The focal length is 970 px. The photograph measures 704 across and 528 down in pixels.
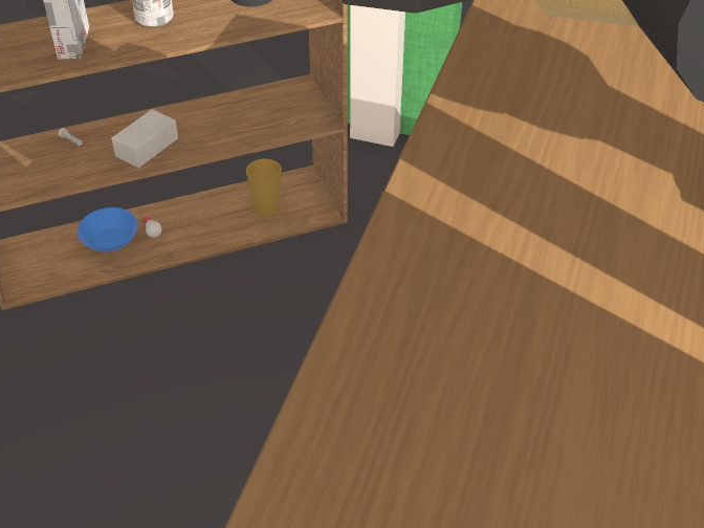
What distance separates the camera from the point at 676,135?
2.785 ft

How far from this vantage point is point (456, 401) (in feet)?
2.12

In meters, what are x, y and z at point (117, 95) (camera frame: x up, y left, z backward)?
(0.393, 0.547, -2.261)

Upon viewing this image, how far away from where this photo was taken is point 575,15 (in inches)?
15.57

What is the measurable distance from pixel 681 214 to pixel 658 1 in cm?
47.7

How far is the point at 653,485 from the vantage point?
1.980ft

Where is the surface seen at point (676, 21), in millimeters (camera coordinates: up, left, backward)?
(79, -106, -321)

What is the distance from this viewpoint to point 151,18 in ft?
5.20

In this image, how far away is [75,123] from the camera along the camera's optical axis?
2.19m

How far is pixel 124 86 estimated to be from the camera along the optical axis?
2287mm

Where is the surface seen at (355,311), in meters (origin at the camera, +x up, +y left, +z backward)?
(-0.034, -0.003, -0.703)

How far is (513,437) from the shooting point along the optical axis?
0.63 metres

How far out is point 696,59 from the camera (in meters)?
0.33
